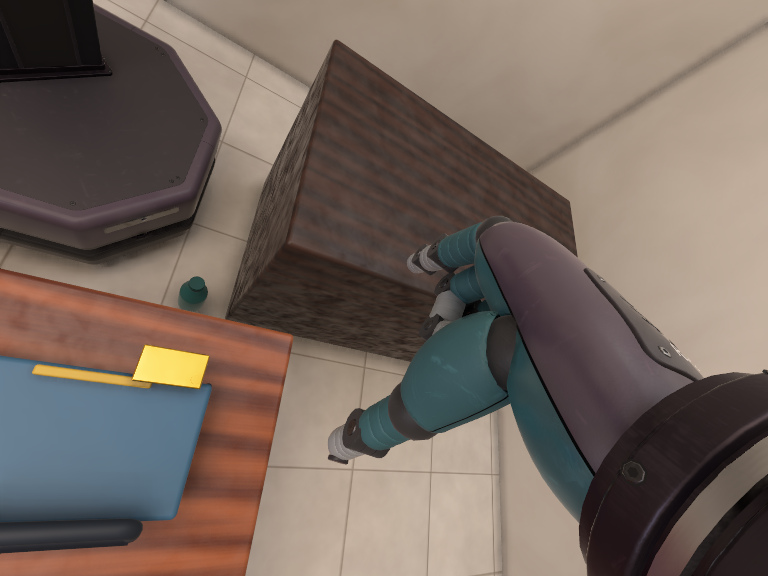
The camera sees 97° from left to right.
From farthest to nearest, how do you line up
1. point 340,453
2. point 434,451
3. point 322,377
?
point 434,451 → point 322,377 → point 340,453

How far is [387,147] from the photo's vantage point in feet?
2.144

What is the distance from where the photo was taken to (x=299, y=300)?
704mm

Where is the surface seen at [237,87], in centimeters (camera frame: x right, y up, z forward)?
(-49.8, 68.1, 114.5)

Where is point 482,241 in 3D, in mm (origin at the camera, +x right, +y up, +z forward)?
(37, 17, 127)

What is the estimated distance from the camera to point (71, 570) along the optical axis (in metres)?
0.354

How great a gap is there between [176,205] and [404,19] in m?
0.916

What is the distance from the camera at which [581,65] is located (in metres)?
1.147

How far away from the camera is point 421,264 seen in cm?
20.1

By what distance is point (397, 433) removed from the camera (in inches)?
4.97

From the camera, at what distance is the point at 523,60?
3.773 feet

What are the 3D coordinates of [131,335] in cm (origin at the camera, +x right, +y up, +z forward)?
(-32.7, -6.2, 43.7)

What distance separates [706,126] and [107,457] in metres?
1.602

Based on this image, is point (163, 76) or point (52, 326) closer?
point (52, 326)

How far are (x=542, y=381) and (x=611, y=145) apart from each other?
5.183 ft

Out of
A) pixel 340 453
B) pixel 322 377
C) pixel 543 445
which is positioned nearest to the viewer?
pixel 543 445

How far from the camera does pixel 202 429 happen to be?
450mm

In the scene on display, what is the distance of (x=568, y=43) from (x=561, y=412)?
141.8 centimetres

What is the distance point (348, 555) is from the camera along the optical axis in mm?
925

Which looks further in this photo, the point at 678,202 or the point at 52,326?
the point at 678,202

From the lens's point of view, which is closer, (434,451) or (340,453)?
(340,453)

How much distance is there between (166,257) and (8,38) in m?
0.471

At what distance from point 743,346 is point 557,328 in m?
1.145
